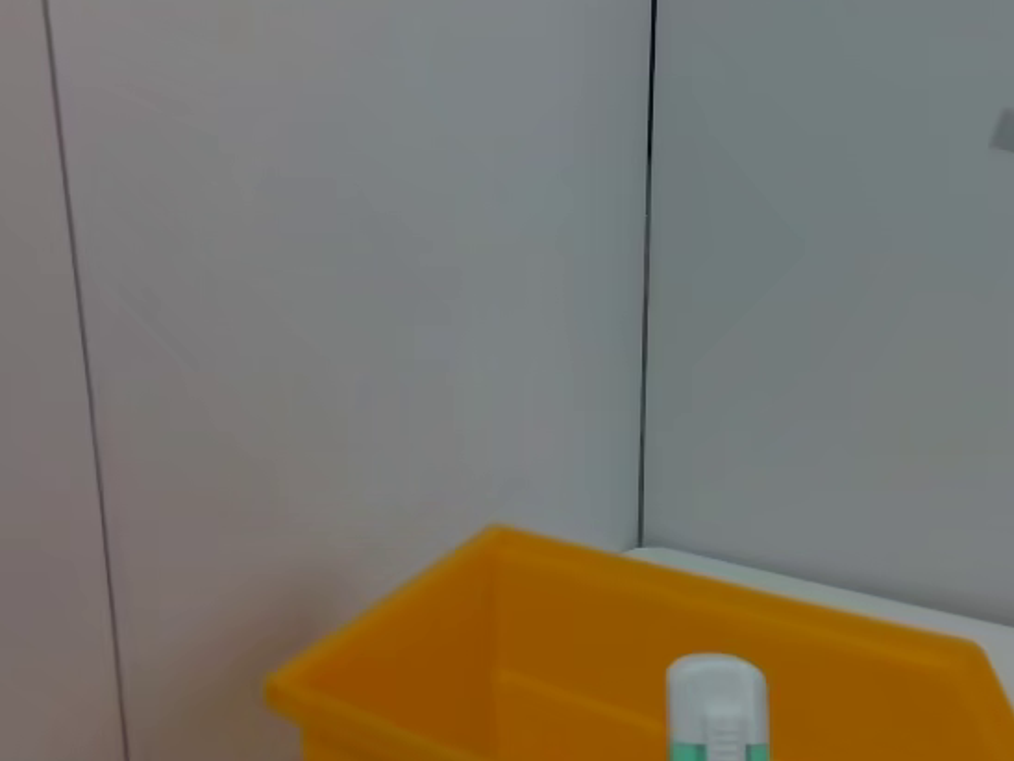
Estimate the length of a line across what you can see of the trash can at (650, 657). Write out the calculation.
Actual span ≈ 21.8 cm
Opposite edges: (296, 657), (987, 657)
Apparent span = 987 − 296 = 691 px
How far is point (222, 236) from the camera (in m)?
0.405
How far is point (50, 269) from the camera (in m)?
0.352
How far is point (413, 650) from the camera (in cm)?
40.6
